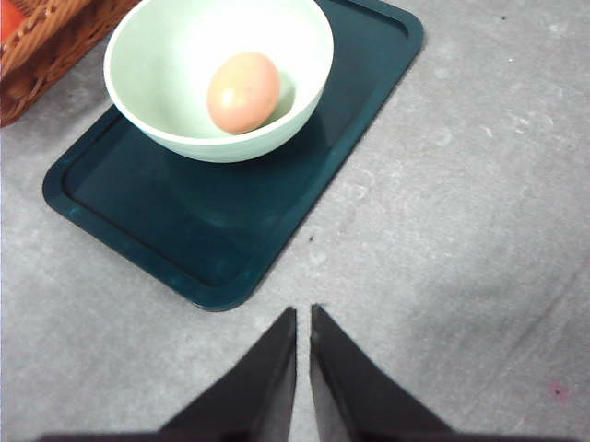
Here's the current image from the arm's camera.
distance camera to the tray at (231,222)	26.5 cm
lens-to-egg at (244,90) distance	25.4 cm
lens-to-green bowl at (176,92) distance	29.0 cm
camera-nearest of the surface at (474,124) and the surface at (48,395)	The surface at (48,395)
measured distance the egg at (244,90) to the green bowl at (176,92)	6.4 cm
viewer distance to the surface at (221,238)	26.1 cm
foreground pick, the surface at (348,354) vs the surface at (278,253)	The surface at (348,354)
